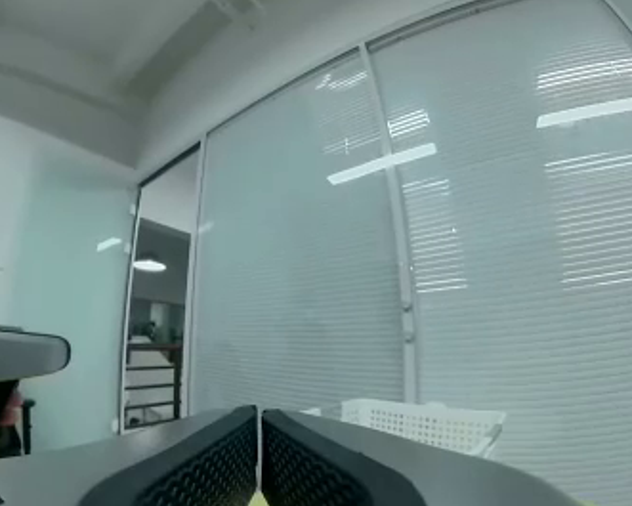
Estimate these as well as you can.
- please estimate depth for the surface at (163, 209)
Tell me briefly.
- The surface at (163, 209) sits about 2.30 m away.
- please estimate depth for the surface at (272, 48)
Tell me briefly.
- The surface at (272, 48) sits about 1.57 m away.
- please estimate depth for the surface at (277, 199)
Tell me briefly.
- The surface at (277, 199) sits about 1.29 m away.
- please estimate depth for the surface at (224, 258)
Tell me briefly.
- The surface at (224, 258) sits about 1.37 m away.
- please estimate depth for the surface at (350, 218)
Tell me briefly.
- The surface at (350, 218) sits about 1.10 m away.
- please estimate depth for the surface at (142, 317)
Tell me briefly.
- The surface at (142, 317) sits about 2.14 m away.
